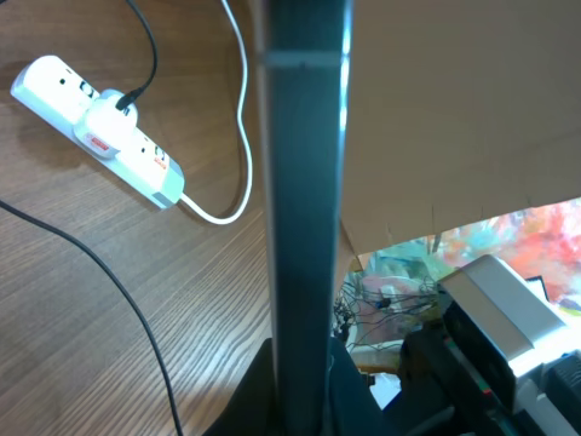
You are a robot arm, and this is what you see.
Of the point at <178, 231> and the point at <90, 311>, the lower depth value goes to the point at <90, 311>.
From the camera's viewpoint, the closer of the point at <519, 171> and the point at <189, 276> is the point at <189, 276>.
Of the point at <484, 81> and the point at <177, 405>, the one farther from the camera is the point at <484, 81>.
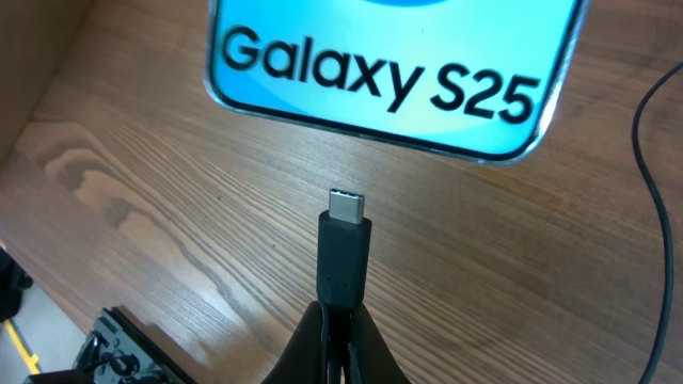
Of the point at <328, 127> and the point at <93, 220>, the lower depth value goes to the point at <328, 127>.
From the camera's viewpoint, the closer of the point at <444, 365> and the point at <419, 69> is the point at <419, 69>.
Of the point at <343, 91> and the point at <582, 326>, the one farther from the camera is the point at <582, 326>.
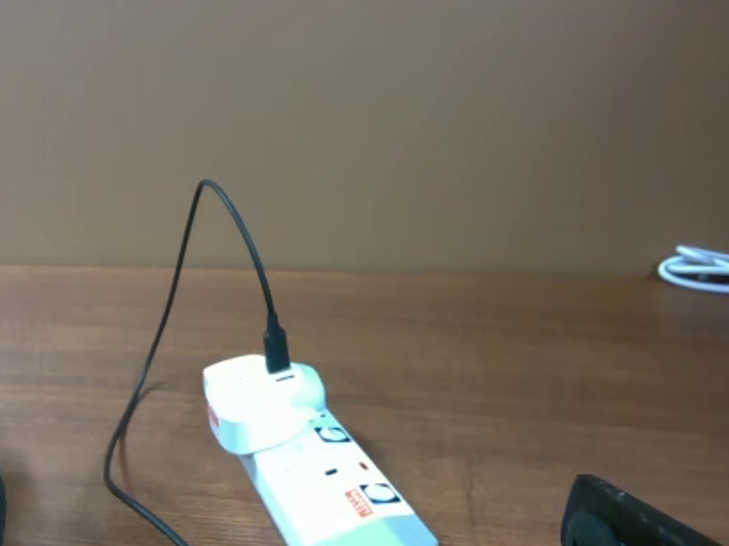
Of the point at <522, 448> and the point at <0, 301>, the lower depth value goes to the point at <522, 448>.
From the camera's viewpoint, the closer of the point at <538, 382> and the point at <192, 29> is the point at <538, 382>.
